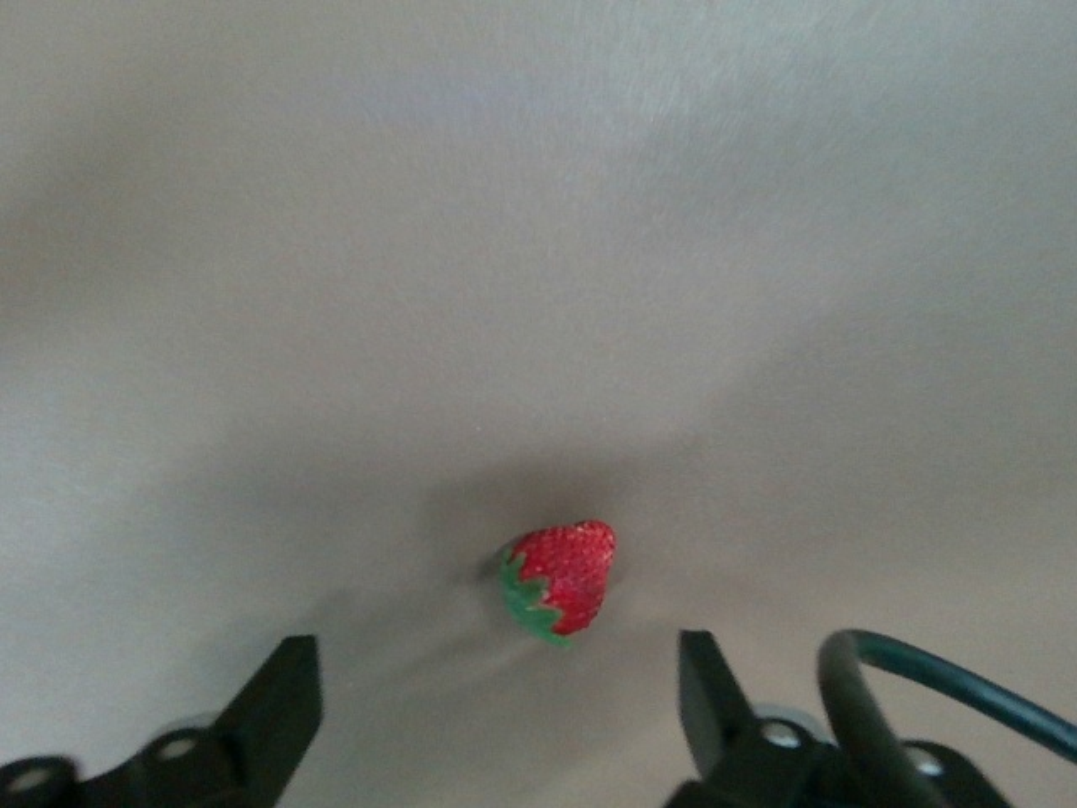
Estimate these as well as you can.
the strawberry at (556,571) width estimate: 1.2 inches.
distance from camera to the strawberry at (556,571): 7.3 inches.
